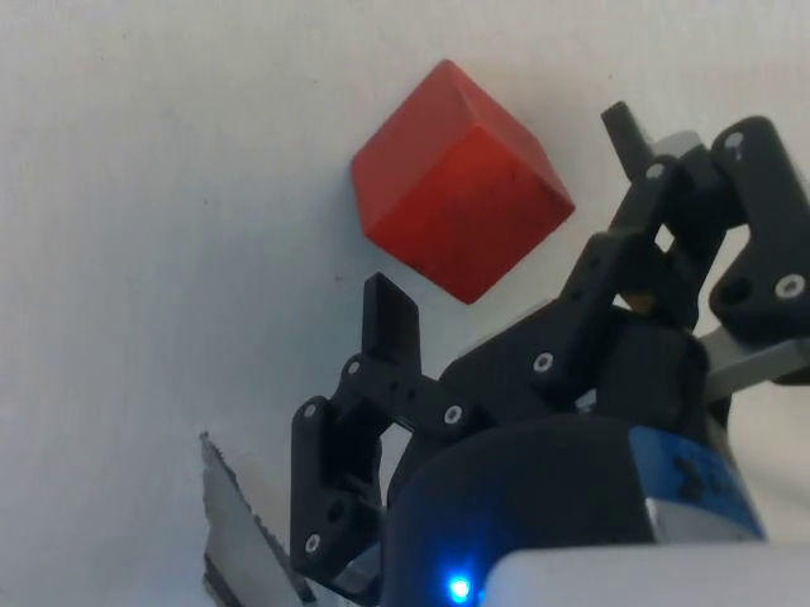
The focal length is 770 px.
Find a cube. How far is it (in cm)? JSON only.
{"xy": [458, 180], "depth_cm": 22.8}
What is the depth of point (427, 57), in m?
0.256
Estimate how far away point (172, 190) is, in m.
0.272
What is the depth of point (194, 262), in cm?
29.2
